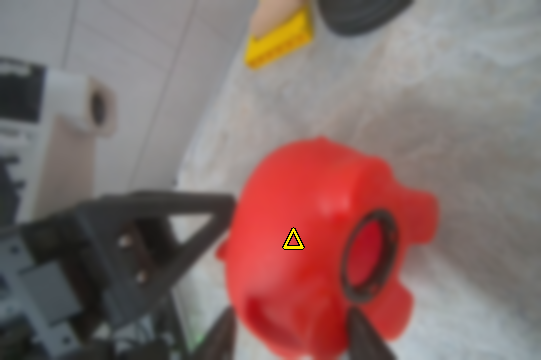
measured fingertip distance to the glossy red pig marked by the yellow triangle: 3.8 cm
